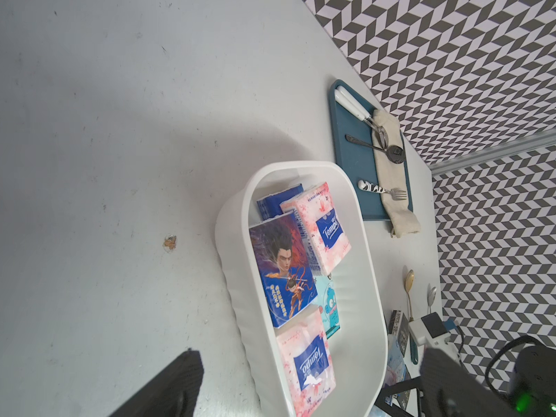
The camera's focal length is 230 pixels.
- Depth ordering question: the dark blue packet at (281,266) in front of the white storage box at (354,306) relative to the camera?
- Yep
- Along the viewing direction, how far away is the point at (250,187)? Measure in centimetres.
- About 16.8 centimetres
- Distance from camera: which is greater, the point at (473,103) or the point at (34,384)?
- The point at (473,103)
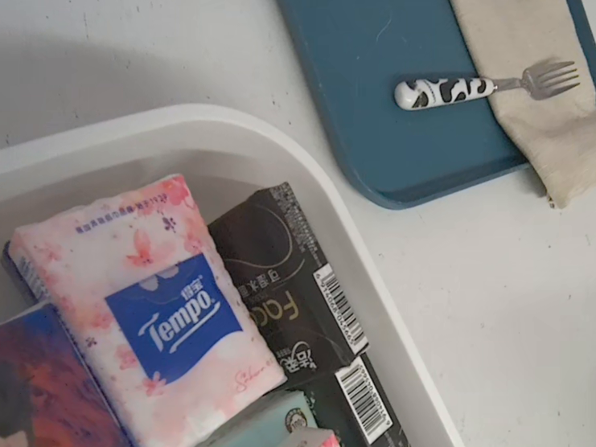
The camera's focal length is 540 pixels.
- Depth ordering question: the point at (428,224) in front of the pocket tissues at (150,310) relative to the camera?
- Nope
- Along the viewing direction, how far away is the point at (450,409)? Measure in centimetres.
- About 29.6 centimetres
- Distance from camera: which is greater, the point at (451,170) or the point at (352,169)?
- The point at (451,170)
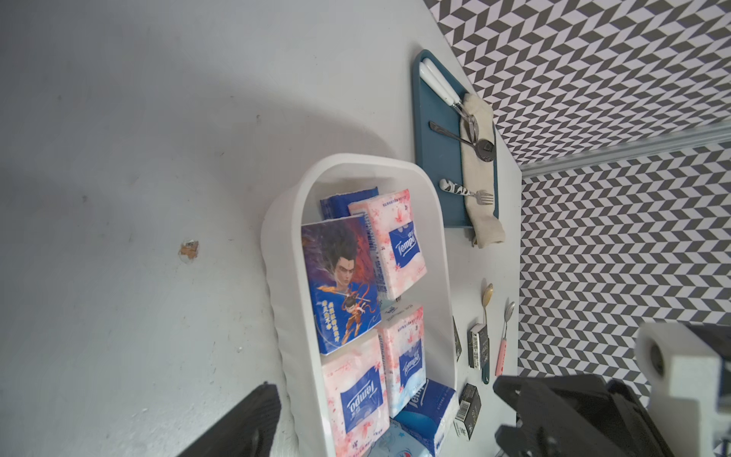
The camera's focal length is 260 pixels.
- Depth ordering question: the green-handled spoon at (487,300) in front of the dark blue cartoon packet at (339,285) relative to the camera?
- Nope
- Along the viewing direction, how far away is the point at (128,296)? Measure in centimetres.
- About 12.9 centimetres
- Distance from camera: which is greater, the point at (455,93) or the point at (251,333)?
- The point at (455,93)
